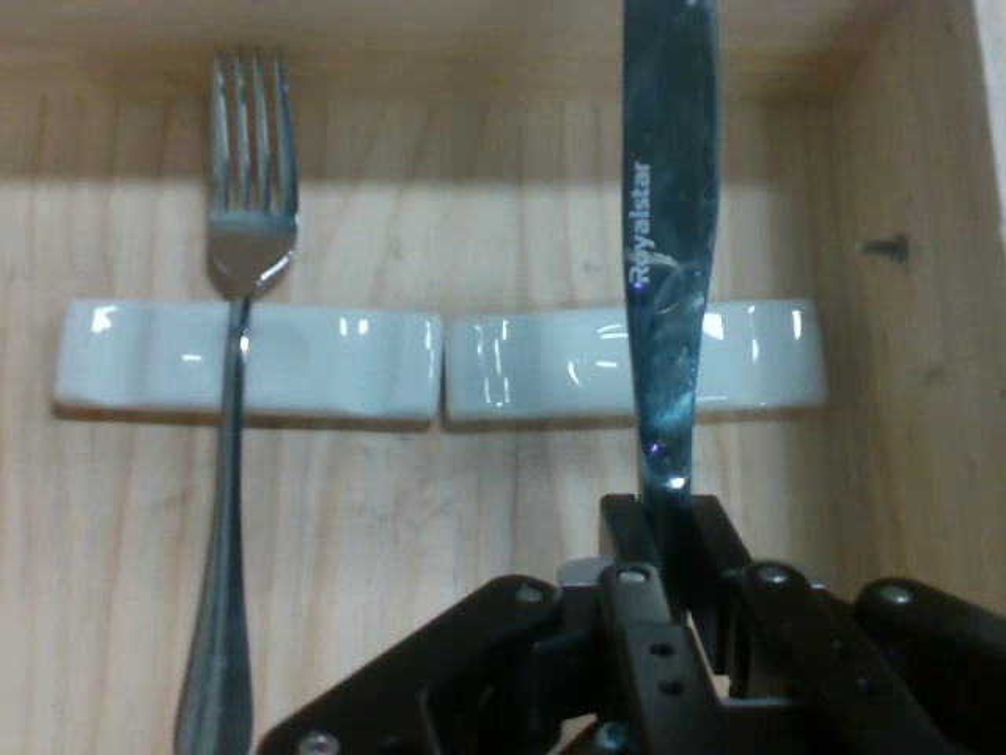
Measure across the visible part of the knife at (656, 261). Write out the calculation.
Actual span: about 1.6 cm
Edges: (624, 261), (711, 261)
Apparent span = 711 - 624 = 87 px
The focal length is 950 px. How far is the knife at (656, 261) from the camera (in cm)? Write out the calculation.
Distance = focal length * actual span / apparent span = 950 * 1.6 / 87 = 17.5 cm
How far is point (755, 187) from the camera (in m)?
0.312
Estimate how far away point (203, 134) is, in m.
0.317
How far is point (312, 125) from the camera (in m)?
0.317
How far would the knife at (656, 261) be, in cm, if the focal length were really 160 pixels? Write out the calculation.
Distance = focal length * actual span / apparent span = 160 * 1.6 / 87 = 2.9 cm
